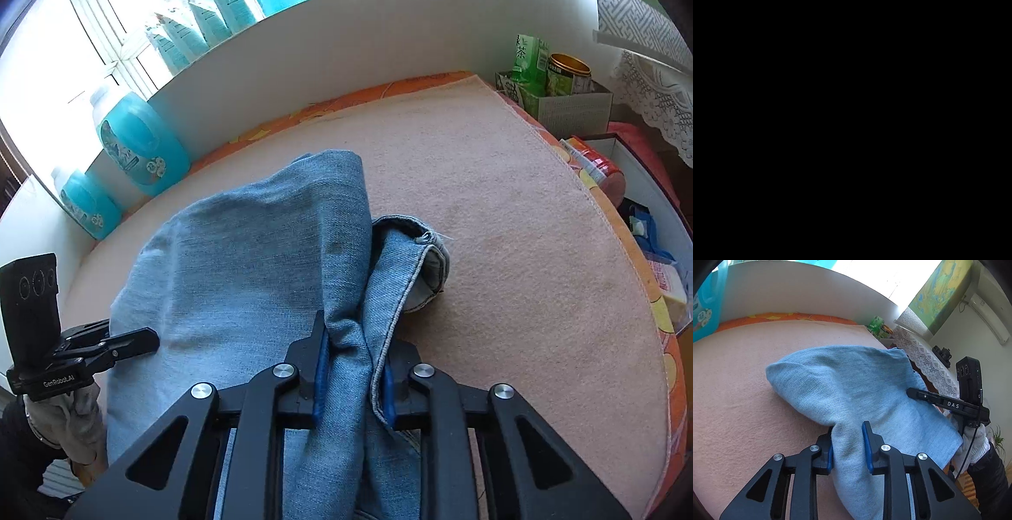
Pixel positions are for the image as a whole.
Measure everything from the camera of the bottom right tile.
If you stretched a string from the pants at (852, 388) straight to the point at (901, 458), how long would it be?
Somewhere around 10.3 cm.
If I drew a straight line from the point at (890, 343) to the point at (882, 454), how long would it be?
roughly 69.8 cm
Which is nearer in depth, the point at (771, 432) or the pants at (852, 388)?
The point at (771, 432) is closer.
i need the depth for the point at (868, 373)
17.1 cm, roughly.
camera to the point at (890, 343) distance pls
Close to 64.6 cm.
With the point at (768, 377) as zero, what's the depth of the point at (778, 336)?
Just about 10.3 cm.
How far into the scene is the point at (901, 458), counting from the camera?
6.4 cm or so.
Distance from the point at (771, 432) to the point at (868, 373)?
My estimate is 14.8 cm.
